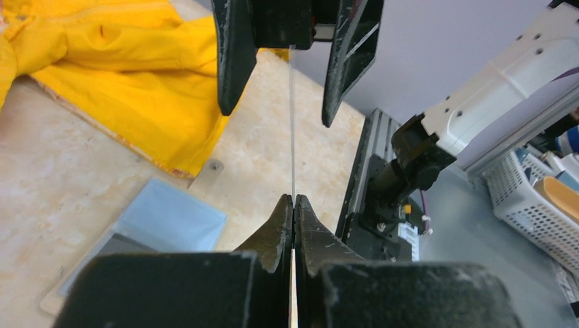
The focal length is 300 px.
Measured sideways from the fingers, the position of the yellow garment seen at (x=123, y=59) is 23.0 centimeters left.
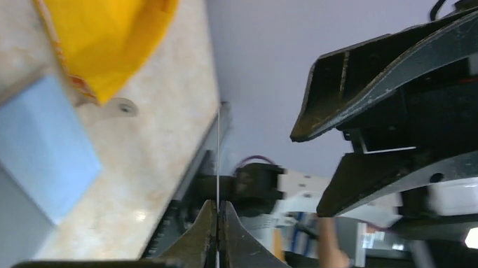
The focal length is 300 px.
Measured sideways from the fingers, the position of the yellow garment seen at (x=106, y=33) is 10.8 centimeters left.
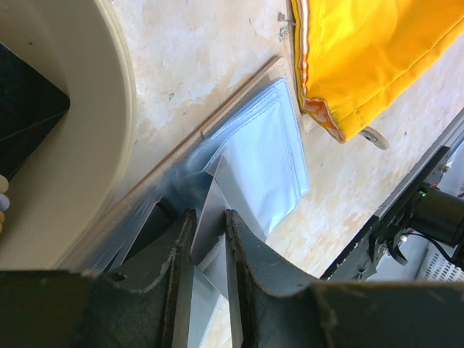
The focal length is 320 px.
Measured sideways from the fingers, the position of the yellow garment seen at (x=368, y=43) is 9.5 centimeters right.
